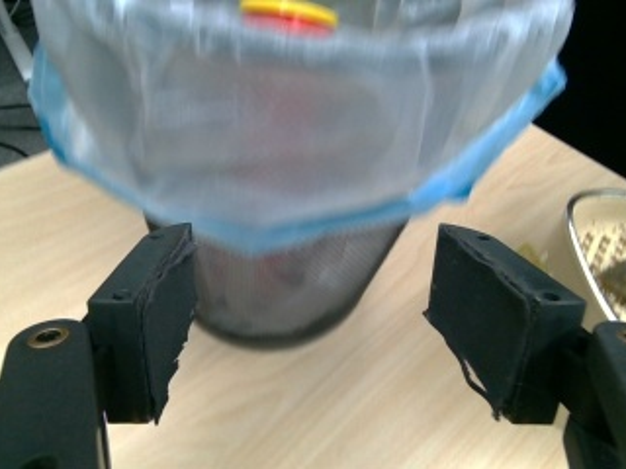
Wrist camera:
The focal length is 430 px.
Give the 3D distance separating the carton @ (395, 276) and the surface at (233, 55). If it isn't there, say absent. absent
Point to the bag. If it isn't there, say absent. (296, 118)
